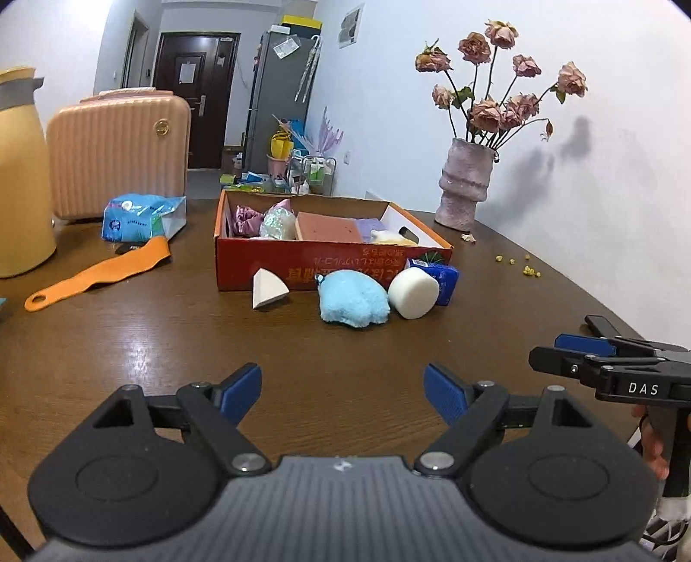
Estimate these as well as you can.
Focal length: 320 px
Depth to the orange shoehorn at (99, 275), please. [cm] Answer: About 34.4 centimetres from the camera.
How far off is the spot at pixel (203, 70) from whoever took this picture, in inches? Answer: Around 136.4 inches.
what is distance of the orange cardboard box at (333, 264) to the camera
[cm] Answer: Estimated at 40.5 centimetres.
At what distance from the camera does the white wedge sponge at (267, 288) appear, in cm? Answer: Estimated at 36.0 centimetres.
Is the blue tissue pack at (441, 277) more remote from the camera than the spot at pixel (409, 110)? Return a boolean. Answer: False
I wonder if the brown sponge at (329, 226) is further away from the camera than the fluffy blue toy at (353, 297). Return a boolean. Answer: True
